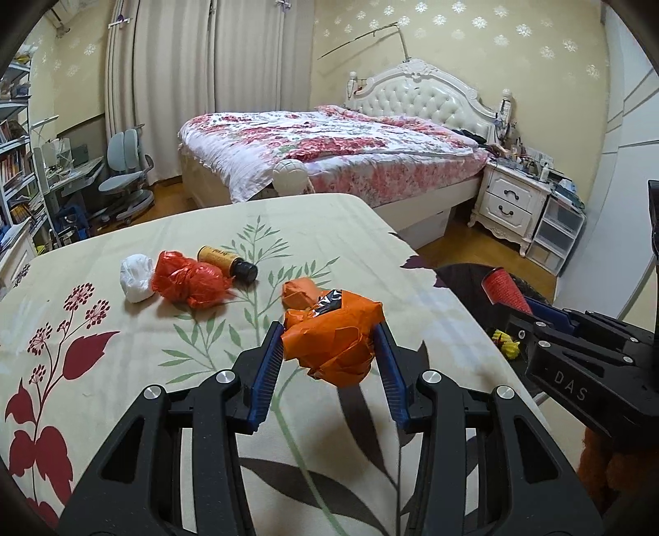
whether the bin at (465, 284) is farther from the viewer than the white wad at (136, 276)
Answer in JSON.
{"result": true}
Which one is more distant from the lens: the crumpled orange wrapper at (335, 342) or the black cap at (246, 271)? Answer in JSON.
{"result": "black cap"}
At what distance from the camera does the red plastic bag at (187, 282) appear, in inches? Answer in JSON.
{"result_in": 7.9}
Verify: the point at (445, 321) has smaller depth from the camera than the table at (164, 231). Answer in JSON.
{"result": true}
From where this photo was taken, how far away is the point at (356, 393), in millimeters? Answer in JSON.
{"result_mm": 161}
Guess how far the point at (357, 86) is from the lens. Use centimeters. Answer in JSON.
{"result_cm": 246.5}
